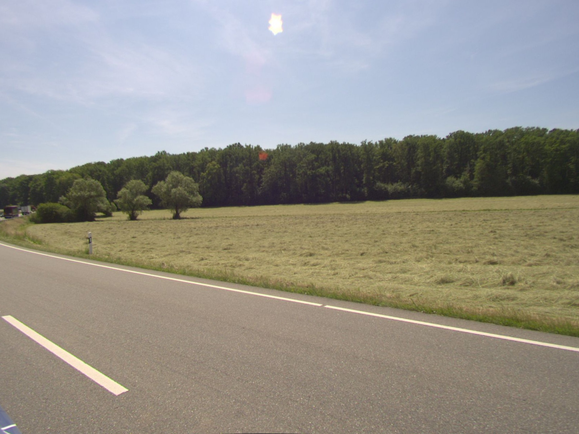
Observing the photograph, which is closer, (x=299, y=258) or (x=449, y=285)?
(x=449, y=285)

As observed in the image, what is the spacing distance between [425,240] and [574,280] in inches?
538

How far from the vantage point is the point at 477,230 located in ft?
100

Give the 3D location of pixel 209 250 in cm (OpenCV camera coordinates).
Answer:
(-612, 248, 2711)

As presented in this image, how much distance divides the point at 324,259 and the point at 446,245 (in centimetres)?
817

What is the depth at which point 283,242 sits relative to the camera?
99.3 ft

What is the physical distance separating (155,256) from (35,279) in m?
15.7

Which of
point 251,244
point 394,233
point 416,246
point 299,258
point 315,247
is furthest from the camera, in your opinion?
point 394,233

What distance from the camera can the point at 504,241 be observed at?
74.3 feet

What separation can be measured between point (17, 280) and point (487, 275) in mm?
14866

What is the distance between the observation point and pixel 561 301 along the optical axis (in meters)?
9.71

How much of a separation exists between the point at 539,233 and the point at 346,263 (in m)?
16.5

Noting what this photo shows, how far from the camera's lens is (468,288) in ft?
39.1

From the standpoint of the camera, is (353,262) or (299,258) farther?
(299,258)

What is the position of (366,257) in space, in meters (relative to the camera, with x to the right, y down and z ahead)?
(4.04, 2.10, 19.54)

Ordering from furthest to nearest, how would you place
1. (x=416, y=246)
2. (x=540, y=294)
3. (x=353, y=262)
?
1. (x=416, y=246)
2. (x=353, y=262)
3. (x=540, y=294)

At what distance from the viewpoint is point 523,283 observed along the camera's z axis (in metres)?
11.7

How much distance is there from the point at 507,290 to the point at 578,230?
2252 centimetres

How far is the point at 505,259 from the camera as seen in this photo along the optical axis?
1580 cm

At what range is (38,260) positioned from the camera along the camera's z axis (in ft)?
46.4

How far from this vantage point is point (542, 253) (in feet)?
57.7

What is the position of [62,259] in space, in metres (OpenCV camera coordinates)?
(-9.43, 1.73, 14.38)

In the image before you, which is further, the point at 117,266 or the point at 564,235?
the point at 564,235
